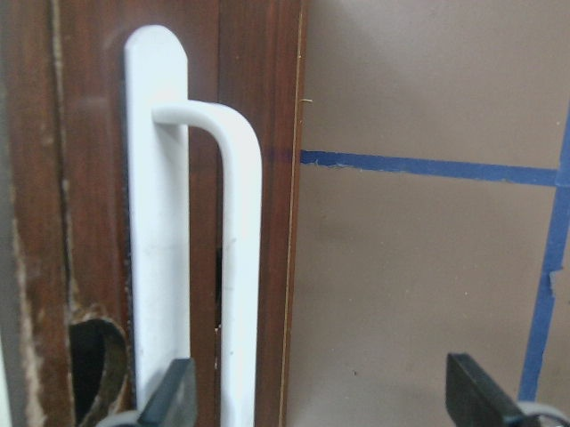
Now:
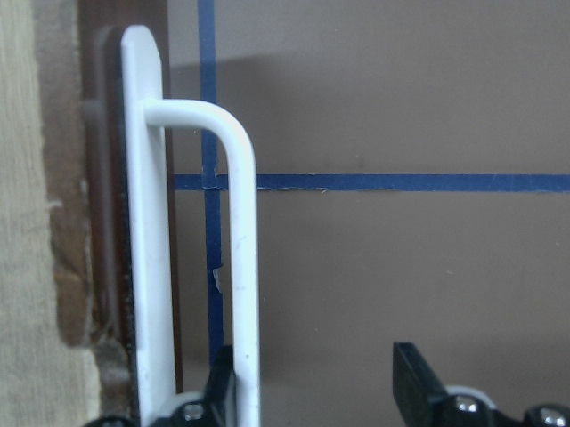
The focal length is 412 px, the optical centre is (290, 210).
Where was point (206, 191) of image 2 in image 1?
[558, 189]
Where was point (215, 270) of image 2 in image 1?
[552, 273]
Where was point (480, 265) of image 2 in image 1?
out of view
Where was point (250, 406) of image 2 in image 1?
moved
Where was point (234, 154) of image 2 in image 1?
moved
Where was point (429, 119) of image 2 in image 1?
out of view
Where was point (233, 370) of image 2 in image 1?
on the gripper
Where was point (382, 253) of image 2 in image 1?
out of view
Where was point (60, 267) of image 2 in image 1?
out of view
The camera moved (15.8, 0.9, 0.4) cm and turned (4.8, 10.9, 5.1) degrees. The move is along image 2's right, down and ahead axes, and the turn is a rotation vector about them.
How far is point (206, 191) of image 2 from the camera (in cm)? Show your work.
In image 1: (558, 189)
Lens distortion: small
Without the rotation = (558, 189) rotated by (-4.8, -10.9, -5.1) degrees = (456, 206)
Parallax in x = 456 - 206 = 250 px
Pixels from centre = 456 - 290 = 166 px
Depth = (focal length * move right - pixels from centre * move ahead) / parallax = (412 * 15.8 - 166 * 0.4) / 250 = (6509.6 - 66.4) / 250 = 6443.2 / 250 = 25.8 cm
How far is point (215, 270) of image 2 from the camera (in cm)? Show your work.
In image 1: (552, 273)
Lens distortion: small
Without the rotation = (552, 273) rotated by (-4.8, -10.9, -5.1) degrees = (461, 283)
Parallax in x = 461 - 215 = 246 px
Pixels from centre = 461 - 290 = 171 px
Depth = (focal length * move right - pixels from centre * move ahead) / parallax = (412 * 15.8 - 171 * 0.4) / 246 = (6509.6 - 68.4) / 246 = 6441.2 / 246 = 26.2 cm
